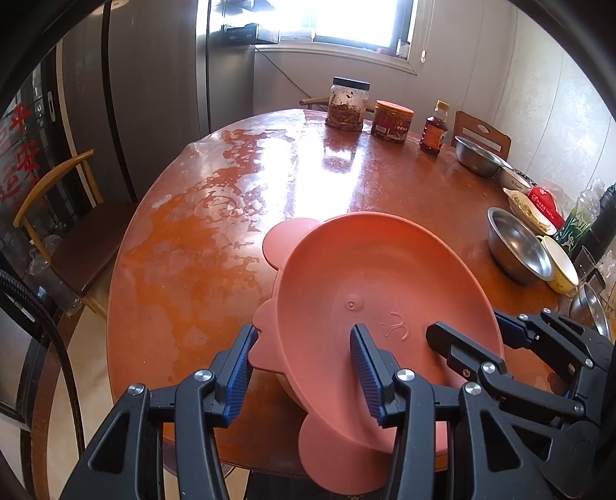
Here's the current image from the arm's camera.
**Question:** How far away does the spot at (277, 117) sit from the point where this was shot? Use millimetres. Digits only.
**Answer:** 541

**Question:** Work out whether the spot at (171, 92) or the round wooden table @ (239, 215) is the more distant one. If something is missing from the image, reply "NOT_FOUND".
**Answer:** spot at (171, 92)

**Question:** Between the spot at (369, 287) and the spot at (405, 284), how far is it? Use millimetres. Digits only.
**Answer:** 27

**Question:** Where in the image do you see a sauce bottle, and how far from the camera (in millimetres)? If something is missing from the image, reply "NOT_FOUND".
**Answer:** (435, 129), 450 millimeters

